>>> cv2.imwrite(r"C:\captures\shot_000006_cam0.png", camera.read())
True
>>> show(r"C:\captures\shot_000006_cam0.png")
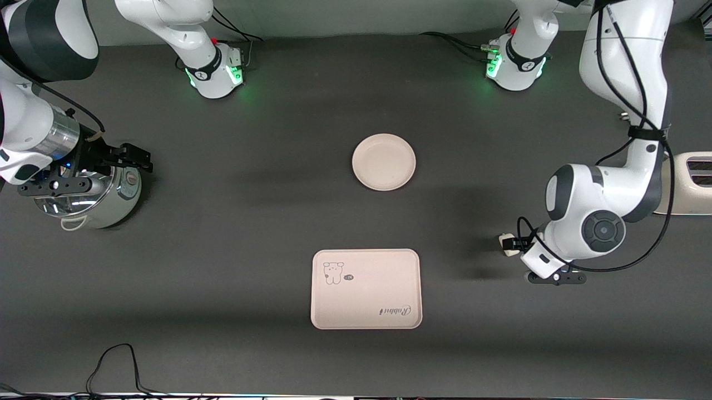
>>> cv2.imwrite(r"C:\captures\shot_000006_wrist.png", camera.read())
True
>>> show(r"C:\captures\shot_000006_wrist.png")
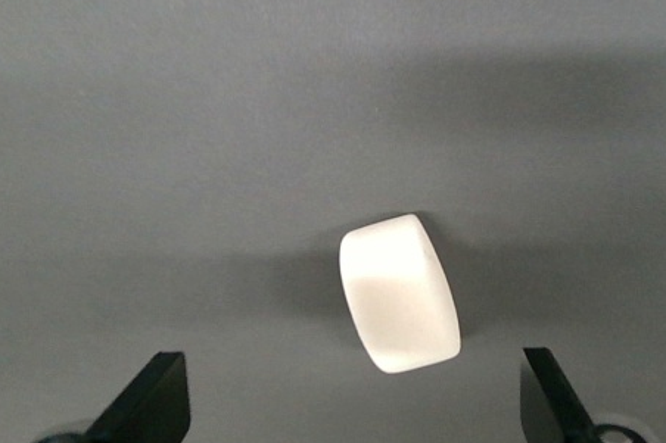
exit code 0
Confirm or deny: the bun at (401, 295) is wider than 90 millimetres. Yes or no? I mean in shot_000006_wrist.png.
No

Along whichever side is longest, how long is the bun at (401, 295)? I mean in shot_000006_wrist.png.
59 millimetres

